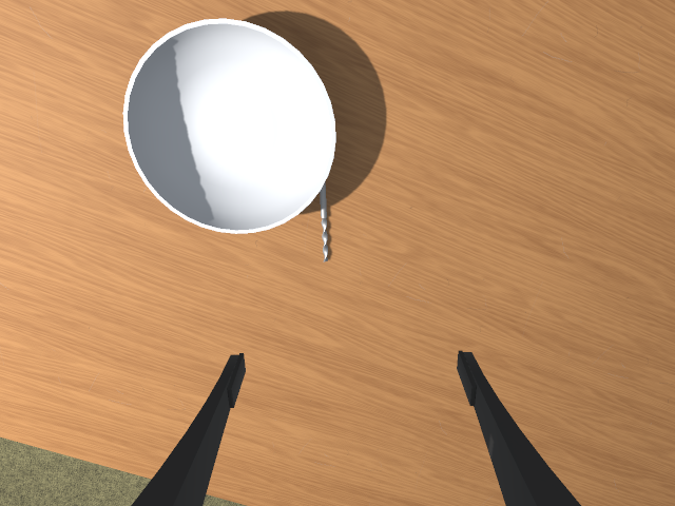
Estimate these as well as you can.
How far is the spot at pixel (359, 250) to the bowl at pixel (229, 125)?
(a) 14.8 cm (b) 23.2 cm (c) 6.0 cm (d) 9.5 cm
(a) 14.8 cm
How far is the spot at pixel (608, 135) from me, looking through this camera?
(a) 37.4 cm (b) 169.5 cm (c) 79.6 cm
(a) 37.4 cm
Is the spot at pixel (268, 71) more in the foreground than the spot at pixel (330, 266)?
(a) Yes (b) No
(a) Yes
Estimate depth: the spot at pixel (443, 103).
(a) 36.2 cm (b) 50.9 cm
(a) 36.2 cm
